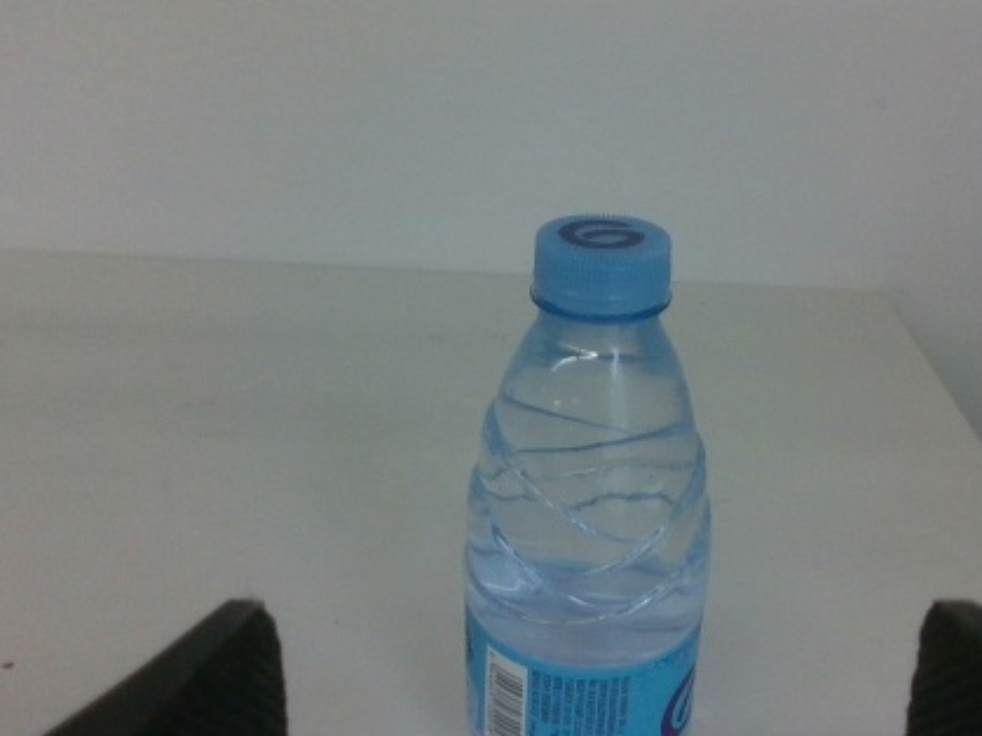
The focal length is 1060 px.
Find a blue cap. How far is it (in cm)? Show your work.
Location: (603, 259)
Opposite edges: (535, 268), (669, 268)
Apparent size = 669 − 535 = 134 px
True size ≈ 2.9 cm
Distance from the camera = focal length × true size ÷ apparent size = 1060 × 2.9 ÷ 134 = 22.9 cm
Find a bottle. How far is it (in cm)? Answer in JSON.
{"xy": [587, 542], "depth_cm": 24.5}
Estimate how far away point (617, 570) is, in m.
0.25
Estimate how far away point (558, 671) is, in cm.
25.9
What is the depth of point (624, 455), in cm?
23.8
